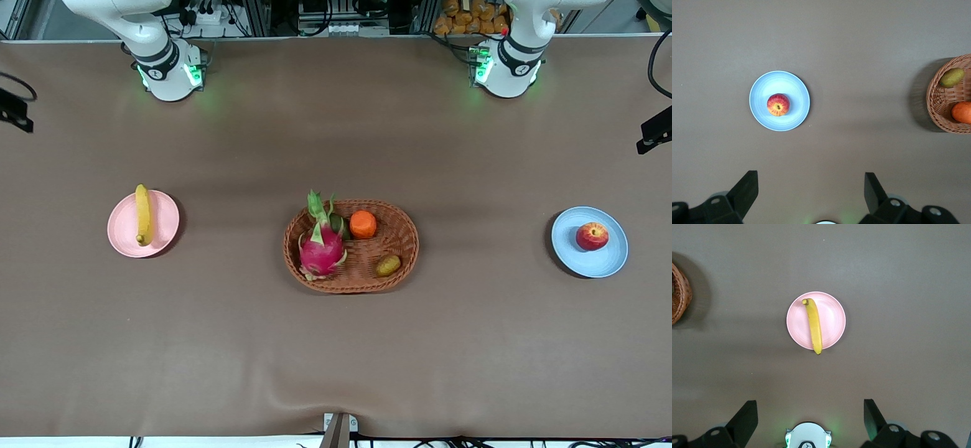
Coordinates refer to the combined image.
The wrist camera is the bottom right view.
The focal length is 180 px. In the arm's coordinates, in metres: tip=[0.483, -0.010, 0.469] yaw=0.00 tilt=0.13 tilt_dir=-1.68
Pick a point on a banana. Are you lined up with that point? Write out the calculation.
Banana: pixel (813, 326)
Spot straight below the gripper: (819, 322)
Offset right in the image ≈ -0.019 m
Offset up in the image ≈ -0.012 m
Image right, in the arm's axes = (cos(yaw), sin(yaw)) = (cos(0.00), sin(0.00)) = (1.000, 0.000)
Image up, in the arm's axes = (-sin(yaw), cos(yaw)) = (0.000, 1.000)
Move = offset right × image right + offset up × image up = -0.019 × (1.000, 0.000) + (-0.012) × (0.000, 1.000) = (-0.019, -0.012) m
Target = tip + move = (0.483, -0.010) + (-0.019, -0.012) = (0.464, -0.022) m
Distance to move = √((-0.019)² + (-0.012)²) = 0.022 m
Lined up (within 0.02 m)? 0.022 ≥ 0.02, so no
